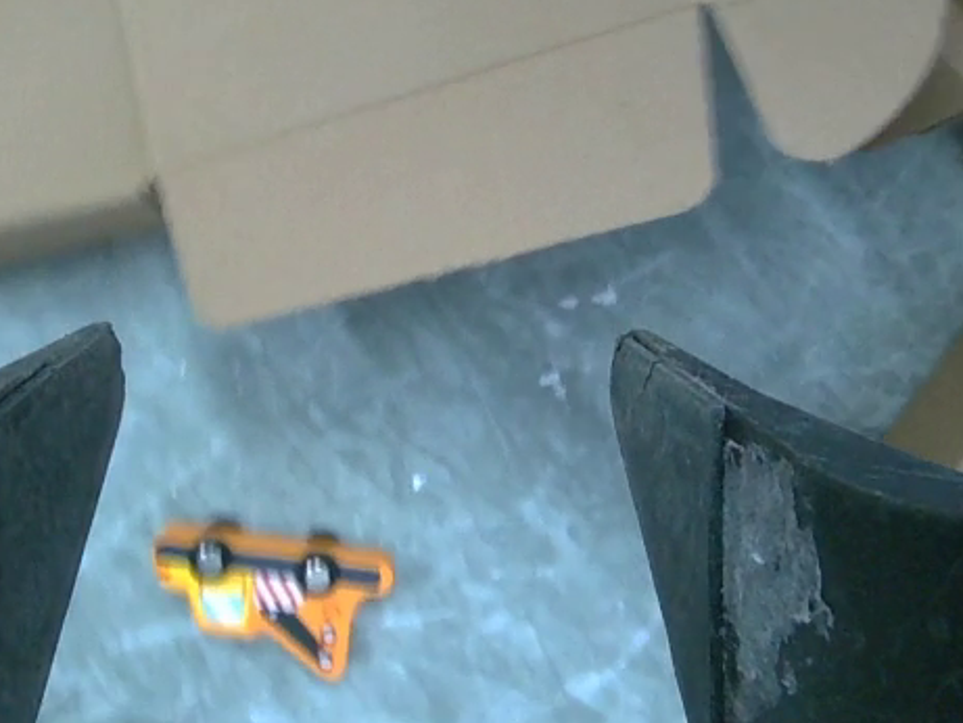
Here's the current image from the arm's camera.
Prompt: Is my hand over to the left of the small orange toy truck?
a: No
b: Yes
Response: a: No

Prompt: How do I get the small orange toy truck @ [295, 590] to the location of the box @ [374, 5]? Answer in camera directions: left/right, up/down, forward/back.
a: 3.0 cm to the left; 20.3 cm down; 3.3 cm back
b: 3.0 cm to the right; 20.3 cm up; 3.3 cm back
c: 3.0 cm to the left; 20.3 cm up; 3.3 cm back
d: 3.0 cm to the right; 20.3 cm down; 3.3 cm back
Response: b: 3.0 cm to the right; 20.3 cm up; 3.3 cm back

